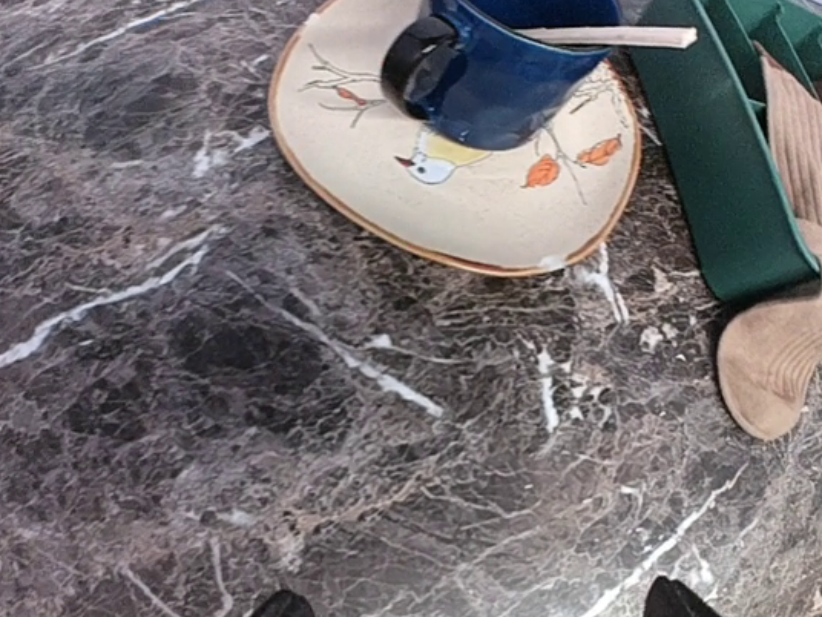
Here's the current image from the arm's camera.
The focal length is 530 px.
Suppose the ribbed tan sock @ (773, 349) were carried across to the other side of the gripper. Would the gripper then be to the left of it, as the camera sees it?
A) yes B) no
B
Which side of centre would the ribbed tan sock @ (773, 349) appear on in a copy of this photo wrongly mirrored left-to-right once, left or right?
A) right B) left
B
